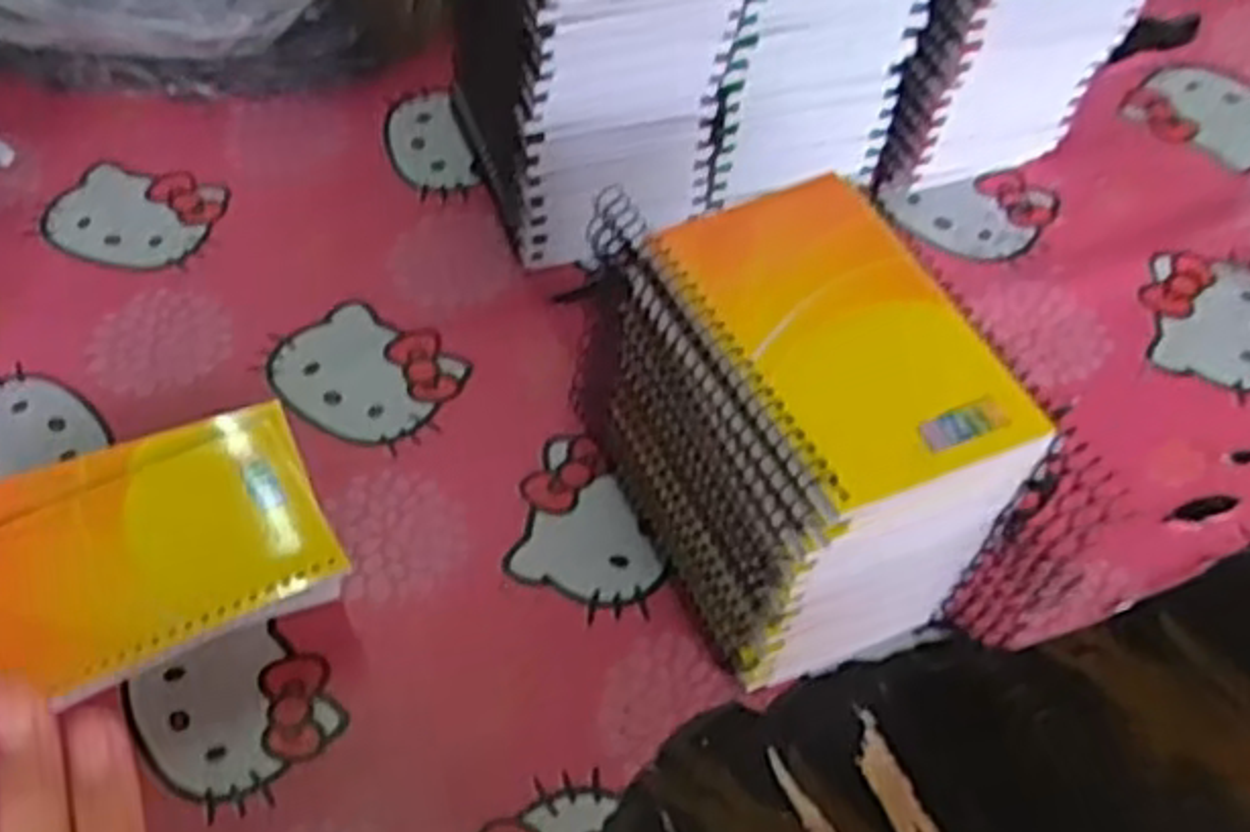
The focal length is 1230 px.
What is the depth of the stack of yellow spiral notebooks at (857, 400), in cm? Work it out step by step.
Endpoints: (694, 217), (926, 624)
Real size ~ 17.8 cm
Size in the image = sqrt((926 - 694)**2 + (624 - 217)**2) = 468 px
Depth = focal length * real size / size in the image = 1230 * 17.8 / 468 = 46.8 cm
